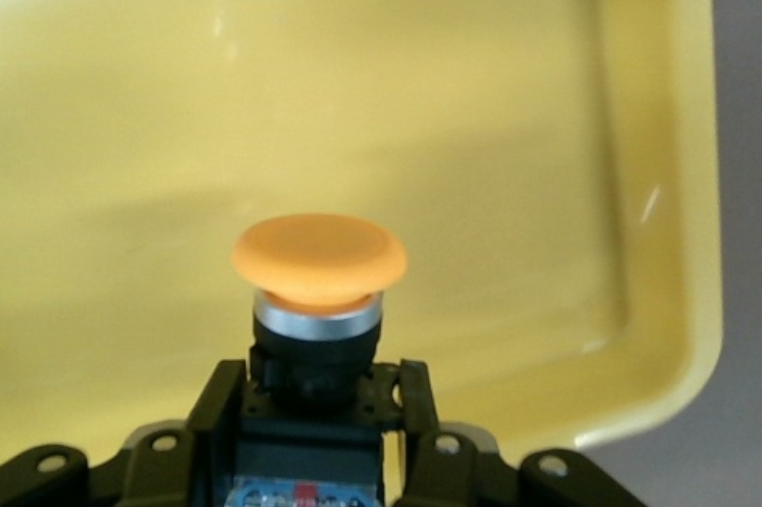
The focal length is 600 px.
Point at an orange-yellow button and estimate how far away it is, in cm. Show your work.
Position in the image: (321, 262)
Edge pixels: (234, 263), (405, 263)
Size in the image = 405 - 234 = 171 px
Physical size ≈ 3.7 cm
Depth = focal length · physical size / size in the image = 600 · 3.7 / 171 = 13.0 cm
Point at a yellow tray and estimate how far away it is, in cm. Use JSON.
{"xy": [162, 24], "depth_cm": 20.2}
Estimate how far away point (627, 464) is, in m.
0.30
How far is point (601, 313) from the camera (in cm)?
26.5
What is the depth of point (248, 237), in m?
0.13
